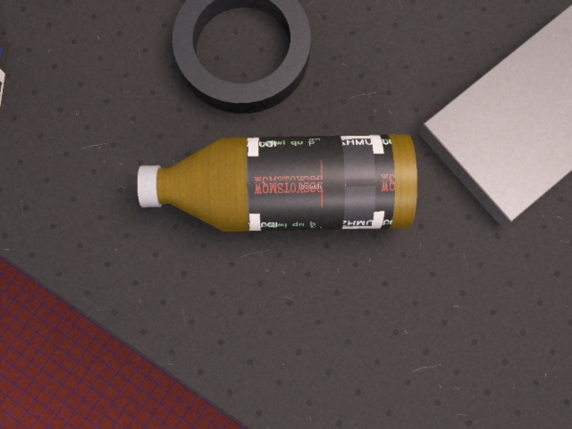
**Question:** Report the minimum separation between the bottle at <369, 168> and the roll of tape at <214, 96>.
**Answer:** 3 cm

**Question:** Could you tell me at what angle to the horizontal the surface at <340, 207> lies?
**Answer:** 45 degrees

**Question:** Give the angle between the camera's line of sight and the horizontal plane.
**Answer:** 79 degrees

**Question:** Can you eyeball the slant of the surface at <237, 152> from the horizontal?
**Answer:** 28 degrees

